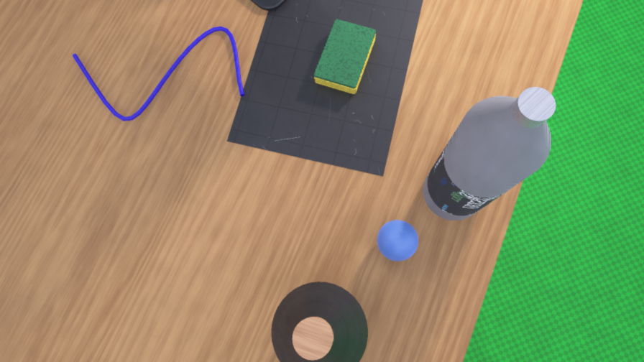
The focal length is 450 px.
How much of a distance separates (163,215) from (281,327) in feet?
1.207

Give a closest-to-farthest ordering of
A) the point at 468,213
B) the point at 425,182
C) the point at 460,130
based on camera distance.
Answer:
the point at 460,130, the point at 468,213, the point at 425,182

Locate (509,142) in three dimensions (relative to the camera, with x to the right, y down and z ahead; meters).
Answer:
(0.167, -0.034, 0.404)

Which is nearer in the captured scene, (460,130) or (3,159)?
(460,130)

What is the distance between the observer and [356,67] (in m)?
0.702

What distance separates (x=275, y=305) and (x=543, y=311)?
1.173 metres

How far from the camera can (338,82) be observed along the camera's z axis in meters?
0.698

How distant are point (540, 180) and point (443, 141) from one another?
106.9 cm

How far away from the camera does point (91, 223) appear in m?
0.691

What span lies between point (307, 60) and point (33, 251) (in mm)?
514

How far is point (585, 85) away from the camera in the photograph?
1667 mm

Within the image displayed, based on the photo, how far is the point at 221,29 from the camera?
0.757m

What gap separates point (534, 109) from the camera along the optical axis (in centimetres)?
37.0

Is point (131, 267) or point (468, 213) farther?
point (131, 267)

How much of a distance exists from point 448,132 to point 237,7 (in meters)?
0.412

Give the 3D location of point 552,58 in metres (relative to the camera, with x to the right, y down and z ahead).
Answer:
(0.363, -0.193, 0.716)

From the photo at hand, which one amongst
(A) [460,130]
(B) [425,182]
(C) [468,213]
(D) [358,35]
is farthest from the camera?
(D) [358,35]

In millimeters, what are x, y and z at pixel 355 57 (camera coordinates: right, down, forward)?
(52, -193, 706)

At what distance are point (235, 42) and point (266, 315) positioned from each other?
0.438 m

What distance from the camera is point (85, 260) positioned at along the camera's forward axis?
2.223ft

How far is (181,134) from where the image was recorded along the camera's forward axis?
2.362 feet

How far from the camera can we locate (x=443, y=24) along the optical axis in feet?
2.435
